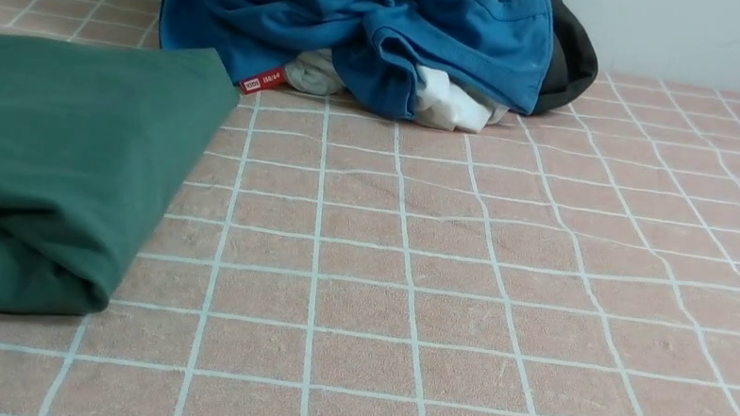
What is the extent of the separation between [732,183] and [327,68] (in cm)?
28.8

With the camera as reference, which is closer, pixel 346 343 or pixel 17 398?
pixel 17 398

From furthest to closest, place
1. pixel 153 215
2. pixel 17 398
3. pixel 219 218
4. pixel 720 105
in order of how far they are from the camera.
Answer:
pixel 720 105 → pixel 219 218 → pixel 153 215 → pixel 17 398

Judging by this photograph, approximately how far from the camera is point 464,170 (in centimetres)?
55.4

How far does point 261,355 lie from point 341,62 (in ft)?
0.939

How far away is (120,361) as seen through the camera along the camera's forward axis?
1.113ft

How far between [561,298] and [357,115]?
21.9 centimetres

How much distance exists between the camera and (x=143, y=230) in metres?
0.390

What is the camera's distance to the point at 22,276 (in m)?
0.349

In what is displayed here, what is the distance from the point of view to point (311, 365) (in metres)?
0.358

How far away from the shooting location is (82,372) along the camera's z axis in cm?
33.0

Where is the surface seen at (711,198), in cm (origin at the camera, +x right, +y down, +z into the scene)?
(22.3, -0.5, 58.0)

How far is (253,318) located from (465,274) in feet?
0.399

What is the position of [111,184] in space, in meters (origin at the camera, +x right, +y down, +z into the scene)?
(-0.116, -0.011, 0.381)

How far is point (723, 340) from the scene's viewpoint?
0.433 meters

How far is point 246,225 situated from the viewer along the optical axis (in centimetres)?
44.7

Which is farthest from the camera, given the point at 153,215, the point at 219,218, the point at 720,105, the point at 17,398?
the point at 720,105

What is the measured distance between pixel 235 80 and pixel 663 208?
29.3 centimetres

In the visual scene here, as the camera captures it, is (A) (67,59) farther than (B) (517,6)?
No

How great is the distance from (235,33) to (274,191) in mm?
156

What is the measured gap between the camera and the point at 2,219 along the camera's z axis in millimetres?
357

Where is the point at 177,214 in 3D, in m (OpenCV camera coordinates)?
(-0.101, 0.003, 0.445)

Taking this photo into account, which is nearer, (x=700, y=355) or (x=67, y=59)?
(x=700, y=355)
